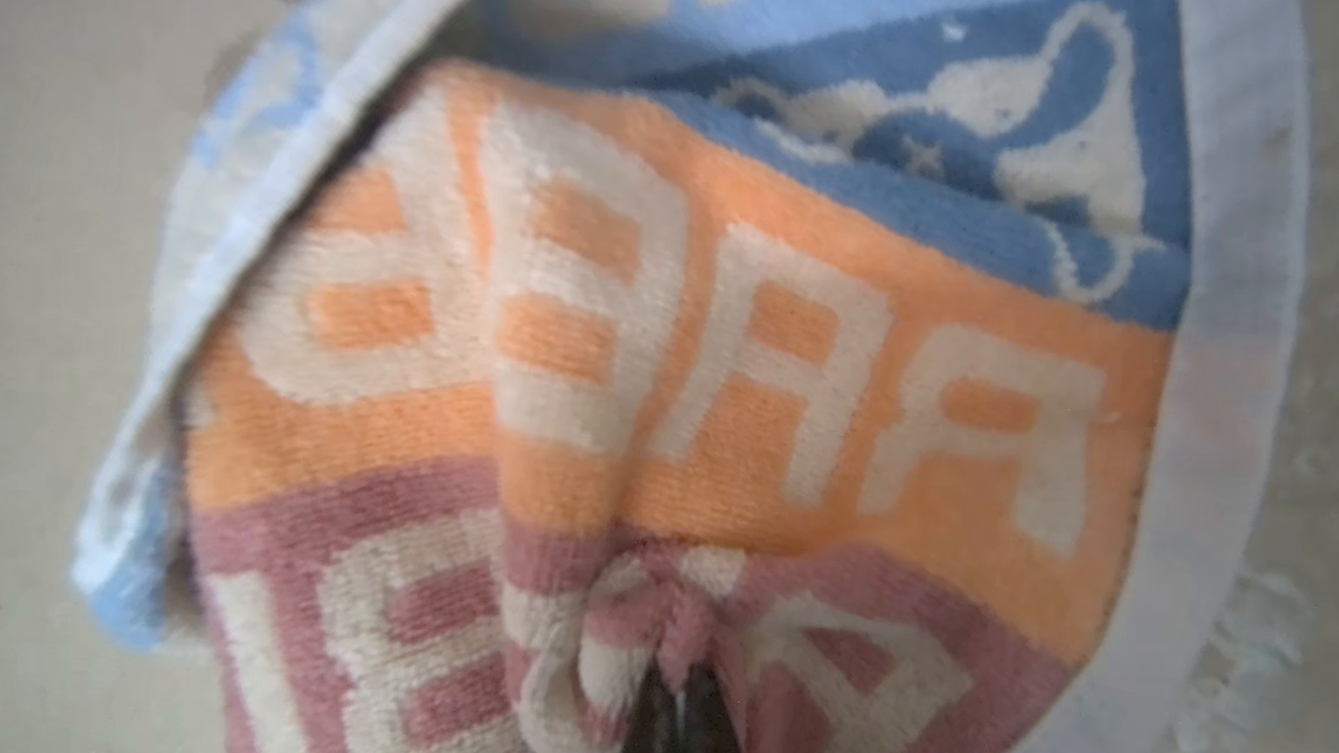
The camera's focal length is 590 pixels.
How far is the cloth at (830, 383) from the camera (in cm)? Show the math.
True size ≈ 17.1 cm
Edges: (144, 383), (1281, 383)
Apparent size = 1281 - 144 = 1137 px
Depth = focal length · true size / apparent size = 590 · 17.1 / 1137 = 8.9 cm
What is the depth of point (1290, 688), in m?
0.11
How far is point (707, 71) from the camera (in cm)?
11.1
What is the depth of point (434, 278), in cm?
8.7
